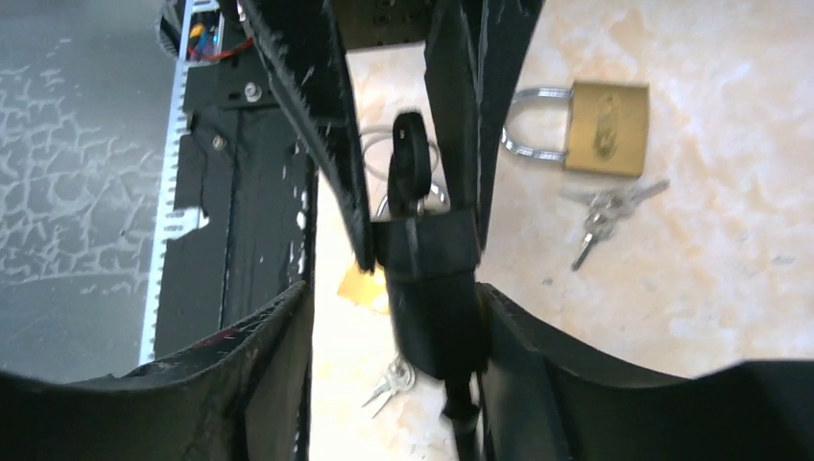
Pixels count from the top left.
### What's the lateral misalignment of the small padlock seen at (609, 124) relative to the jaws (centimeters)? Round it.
14 to the right

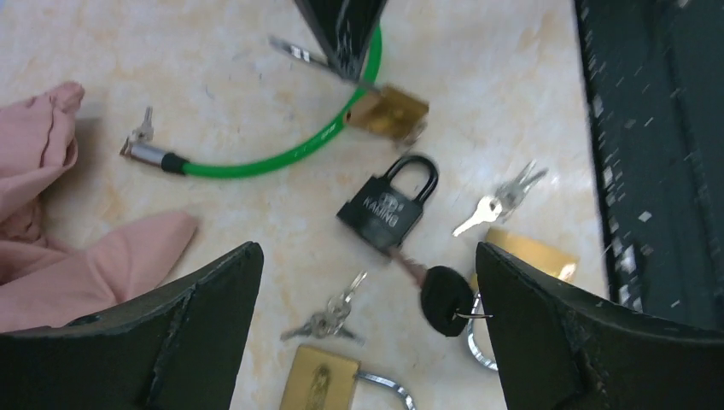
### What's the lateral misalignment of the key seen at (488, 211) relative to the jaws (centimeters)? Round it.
10 to the right

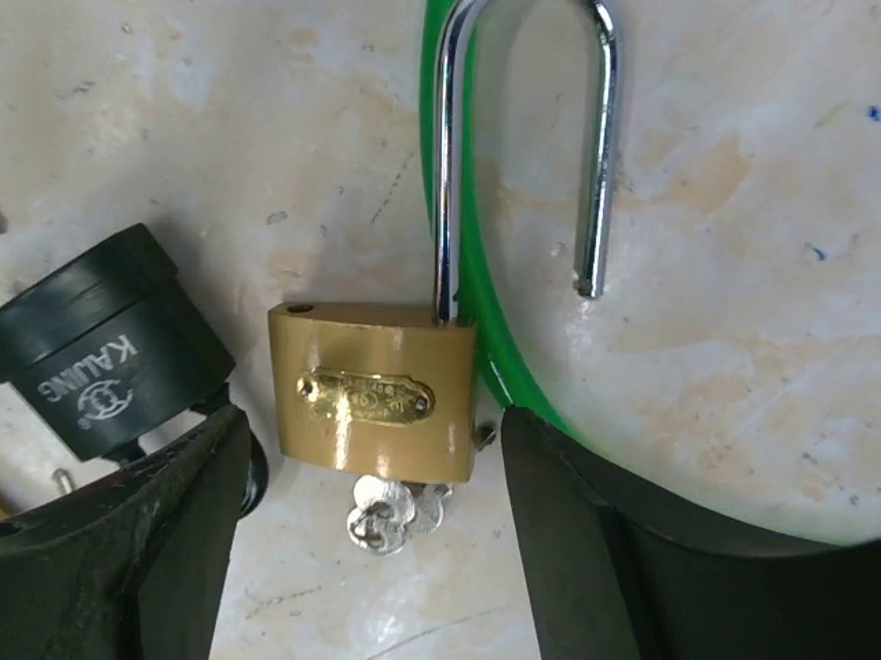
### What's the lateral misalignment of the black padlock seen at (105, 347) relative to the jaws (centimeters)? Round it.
7 to the left

